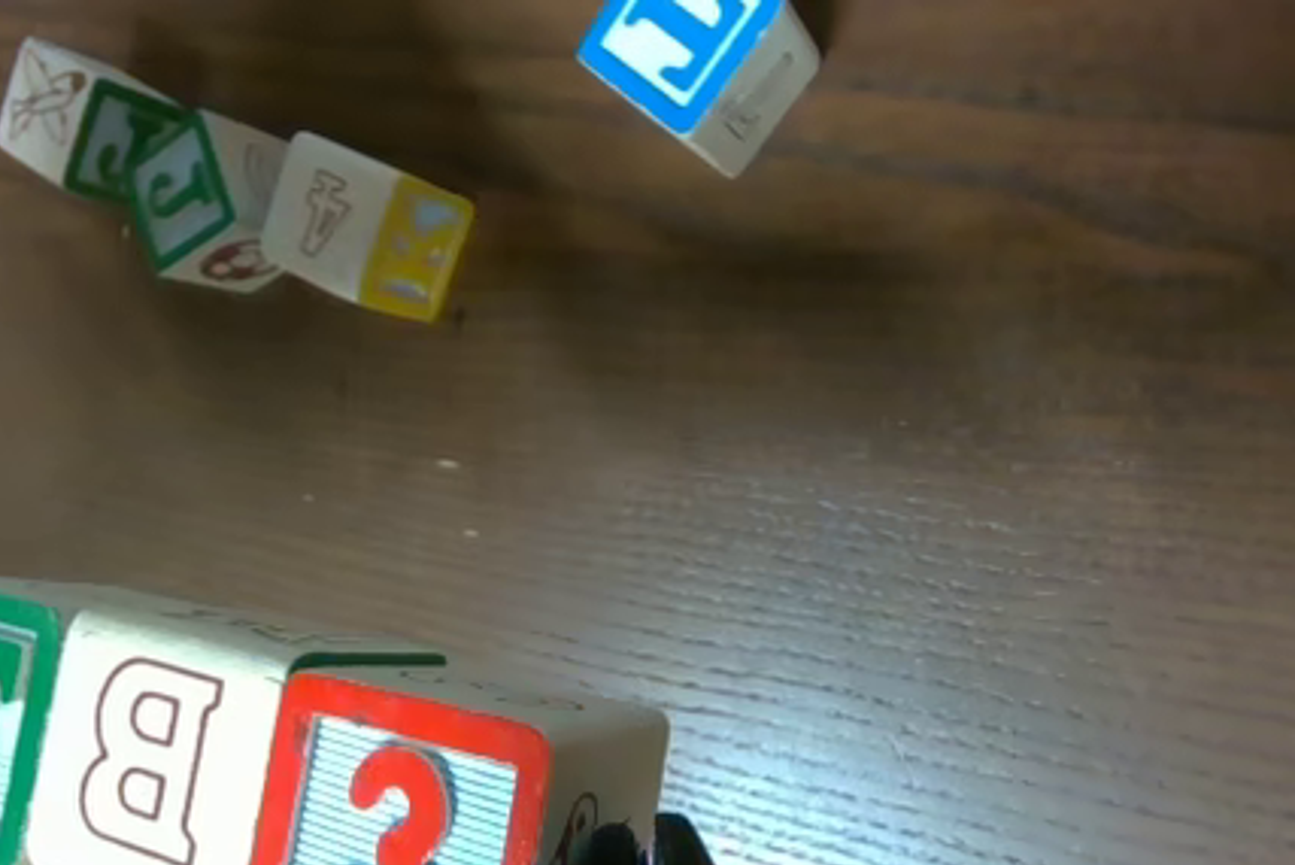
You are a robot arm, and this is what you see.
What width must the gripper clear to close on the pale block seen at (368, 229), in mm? approx. 40 mm
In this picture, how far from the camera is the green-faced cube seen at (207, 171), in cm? approx. 22.5 cm
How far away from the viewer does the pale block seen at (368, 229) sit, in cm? approx. 20.7 cm
